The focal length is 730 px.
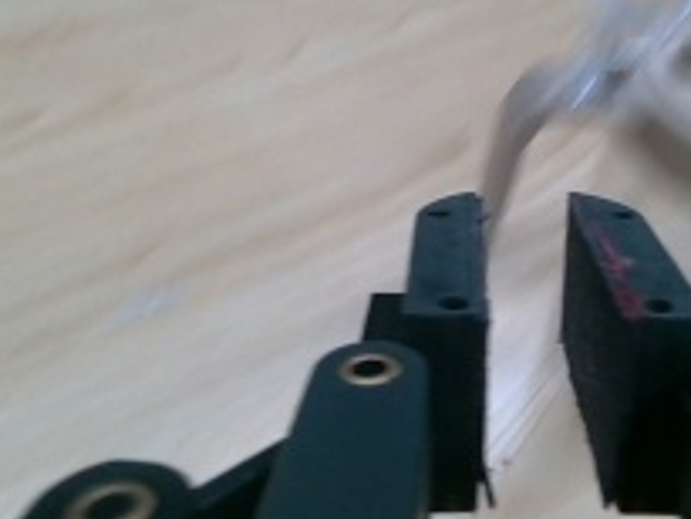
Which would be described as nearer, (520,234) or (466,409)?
(466,409)

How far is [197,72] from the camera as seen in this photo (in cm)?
32.1

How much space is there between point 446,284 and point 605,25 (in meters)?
0.093

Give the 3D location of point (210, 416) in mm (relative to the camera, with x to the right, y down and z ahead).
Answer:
(-33, 40, 196)

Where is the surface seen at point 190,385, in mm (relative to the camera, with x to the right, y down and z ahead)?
(-40, 33, 202)

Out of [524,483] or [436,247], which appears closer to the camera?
[436,247]

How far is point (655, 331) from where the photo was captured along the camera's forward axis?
70mm

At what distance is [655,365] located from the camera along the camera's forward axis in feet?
0.233

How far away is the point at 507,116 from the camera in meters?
0.164

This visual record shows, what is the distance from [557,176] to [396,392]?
0.750ft

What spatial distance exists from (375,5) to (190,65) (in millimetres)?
114

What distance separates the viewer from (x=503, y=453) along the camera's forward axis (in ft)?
0.621

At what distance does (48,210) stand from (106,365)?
70 millimetres

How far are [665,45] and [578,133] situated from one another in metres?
0.146

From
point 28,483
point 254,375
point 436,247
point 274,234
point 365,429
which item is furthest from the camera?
point 274,234

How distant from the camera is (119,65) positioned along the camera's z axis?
1.055ft

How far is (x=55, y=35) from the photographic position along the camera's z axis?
13.28 inches

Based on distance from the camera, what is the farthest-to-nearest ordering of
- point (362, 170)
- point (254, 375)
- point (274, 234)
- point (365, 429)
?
1. point (362, 170)
2. point (274, 234)
3. point (254, 375)
4. point (365, 429)

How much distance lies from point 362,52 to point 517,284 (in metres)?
0.161

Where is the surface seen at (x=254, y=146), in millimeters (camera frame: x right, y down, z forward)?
(-33, -43, 283)

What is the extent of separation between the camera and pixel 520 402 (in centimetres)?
20.1

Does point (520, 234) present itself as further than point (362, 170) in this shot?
No

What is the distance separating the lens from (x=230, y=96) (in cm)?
30.9
